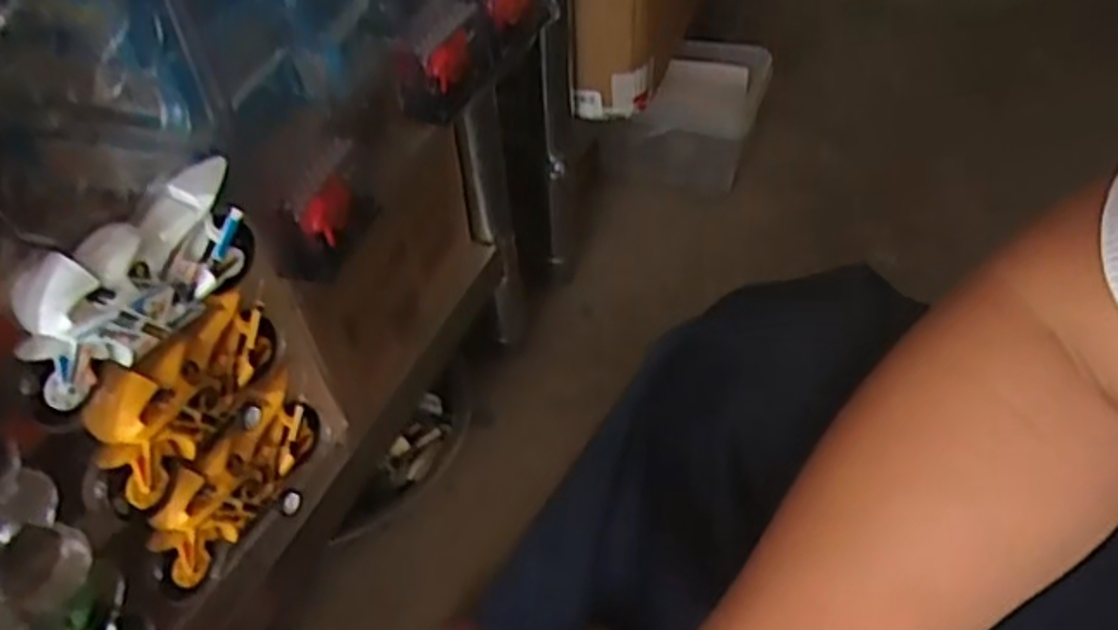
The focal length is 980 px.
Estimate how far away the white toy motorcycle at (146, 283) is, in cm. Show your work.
Endpoints: (15, 356), (242, 217)
Physical size ~ 10.4 cm
Apparent size = sqrt((242 - 15)**2 + (356 - 217)**2) = 266 px
Depth = focal length * physical size / apparent size = 980 * 10.4 / 266 = 38.3 cm
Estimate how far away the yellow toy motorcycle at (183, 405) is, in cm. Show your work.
Endpoints: (242, 297), (97, 465)
Physical size ~ 9.5 cm
Apparent size = sqrt((242 - 97)**2 + (465 - 297)**2) = 222 px
Depth = focal length * physical size / apparent size = 980 * 9.5 / 222 = 41.9 cm
